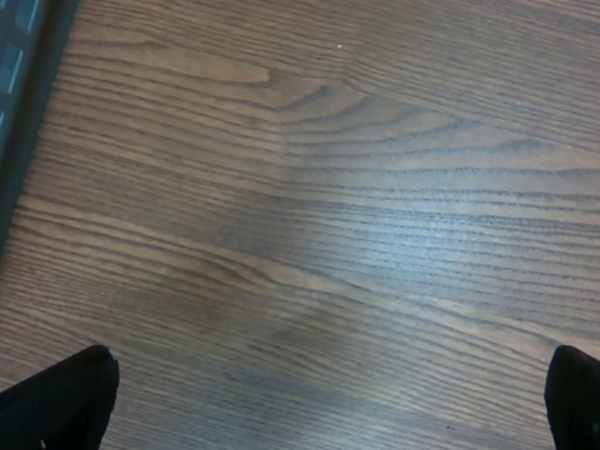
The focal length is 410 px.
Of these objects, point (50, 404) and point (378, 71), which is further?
point (378, 71)

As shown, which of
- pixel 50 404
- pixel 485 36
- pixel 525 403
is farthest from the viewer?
pixel 485 36

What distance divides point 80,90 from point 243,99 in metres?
0.109

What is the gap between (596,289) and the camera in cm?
25.0

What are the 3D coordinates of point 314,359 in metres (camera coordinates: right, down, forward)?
(0.009, 0.085, 0.257)

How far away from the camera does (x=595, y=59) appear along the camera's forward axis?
0.263 metres

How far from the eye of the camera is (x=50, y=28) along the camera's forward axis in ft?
0.867

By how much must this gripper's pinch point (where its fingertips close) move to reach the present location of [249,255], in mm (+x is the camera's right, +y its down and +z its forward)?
(-37, -14, 169)

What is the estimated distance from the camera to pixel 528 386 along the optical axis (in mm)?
248

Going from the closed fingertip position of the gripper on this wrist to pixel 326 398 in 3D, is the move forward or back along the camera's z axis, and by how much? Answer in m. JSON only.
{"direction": "forward", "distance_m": 0.160}

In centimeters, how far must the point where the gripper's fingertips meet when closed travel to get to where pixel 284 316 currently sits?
16.8

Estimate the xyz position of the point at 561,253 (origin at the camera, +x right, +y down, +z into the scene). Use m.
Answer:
(0.171, 0.018, 0.254)

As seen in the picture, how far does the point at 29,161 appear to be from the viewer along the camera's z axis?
0.904 feet

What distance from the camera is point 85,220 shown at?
10.70 inches

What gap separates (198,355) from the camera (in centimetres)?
26.1

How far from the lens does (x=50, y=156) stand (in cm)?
27.6

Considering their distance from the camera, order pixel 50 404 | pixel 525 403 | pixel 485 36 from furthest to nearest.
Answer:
pixel 485 36 → pixel 525 403 → pixel 50 404

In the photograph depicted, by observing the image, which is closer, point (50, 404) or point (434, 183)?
point (50, 404)

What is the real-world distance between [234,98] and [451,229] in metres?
0.167

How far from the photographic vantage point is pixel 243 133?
10.67 inches

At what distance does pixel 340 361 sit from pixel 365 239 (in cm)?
7.9

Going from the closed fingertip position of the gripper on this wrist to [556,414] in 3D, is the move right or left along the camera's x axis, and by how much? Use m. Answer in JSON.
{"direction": "right", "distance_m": 0.049}

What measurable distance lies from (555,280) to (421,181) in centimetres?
10.8

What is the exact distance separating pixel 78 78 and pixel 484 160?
276 mm

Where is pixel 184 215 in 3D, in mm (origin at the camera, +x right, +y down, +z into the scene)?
(-74, -6, 269)

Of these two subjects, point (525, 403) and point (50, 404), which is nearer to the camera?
point (50, 404)

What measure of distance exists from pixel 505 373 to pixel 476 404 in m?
0.027
